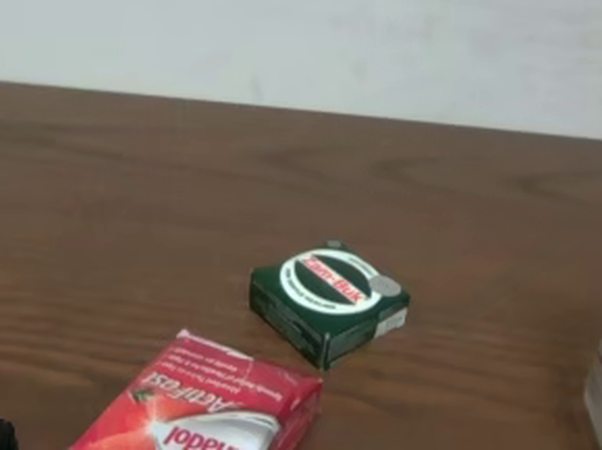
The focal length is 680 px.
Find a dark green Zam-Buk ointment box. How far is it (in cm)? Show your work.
Location: (329, 301)
Edge pixels: (287, 261), (371, 338)
Size in the image = √((371 − 287)² + (338 − 261)²) = 114 px
Real size ≈ 6.1 cm
Depth = focal length × real size ÷ size in the image = 680 × 6.1 ÷ 114 = 36.4 cm
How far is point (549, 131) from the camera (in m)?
0.625
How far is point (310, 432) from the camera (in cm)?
30.9
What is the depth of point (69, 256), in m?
0.405
